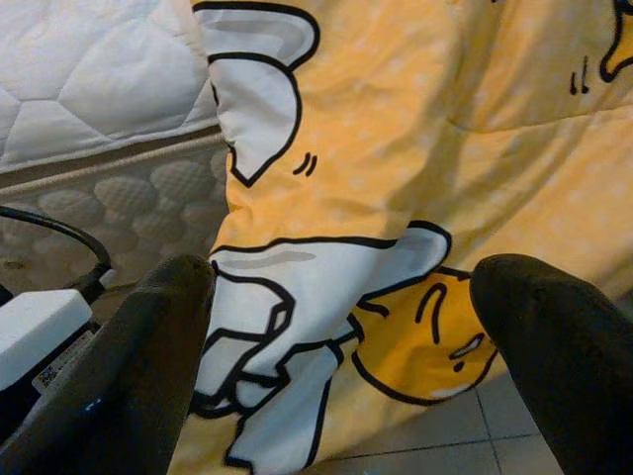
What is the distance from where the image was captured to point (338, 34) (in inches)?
11.59

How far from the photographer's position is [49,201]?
436 mm

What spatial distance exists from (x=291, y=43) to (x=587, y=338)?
302 millimetres

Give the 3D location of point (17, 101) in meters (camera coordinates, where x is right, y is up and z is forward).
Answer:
(-0.275, 0.122, 0.367)

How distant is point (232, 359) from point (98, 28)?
328mm

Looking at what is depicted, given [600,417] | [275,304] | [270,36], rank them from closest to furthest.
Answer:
[600,417] < [275,304] < [270,36]

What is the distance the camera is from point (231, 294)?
25.3cm

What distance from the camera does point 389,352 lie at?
0.273 metres

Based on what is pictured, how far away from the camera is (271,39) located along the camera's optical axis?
1.031 ft

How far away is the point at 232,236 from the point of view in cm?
29.9

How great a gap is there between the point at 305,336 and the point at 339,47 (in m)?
0.209

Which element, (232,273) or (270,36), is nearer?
(232,273)

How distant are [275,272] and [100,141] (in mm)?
248

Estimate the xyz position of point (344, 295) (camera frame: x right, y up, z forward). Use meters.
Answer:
(0.016, -0.036, 0.238)

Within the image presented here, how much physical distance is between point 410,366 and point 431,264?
0.232 ft

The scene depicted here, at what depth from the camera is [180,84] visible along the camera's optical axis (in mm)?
354

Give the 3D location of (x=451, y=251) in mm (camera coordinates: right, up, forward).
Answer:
(93, -12, 278)

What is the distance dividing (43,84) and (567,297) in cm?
43.9

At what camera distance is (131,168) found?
40.4 cm

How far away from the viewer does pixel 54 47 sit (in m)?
0.365

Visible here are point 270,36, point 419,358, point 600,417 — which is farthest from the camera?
point 270,36

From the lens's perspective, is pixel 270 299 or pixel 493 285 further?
pixel 270 299

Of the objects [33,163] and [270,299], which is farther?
[33,163]
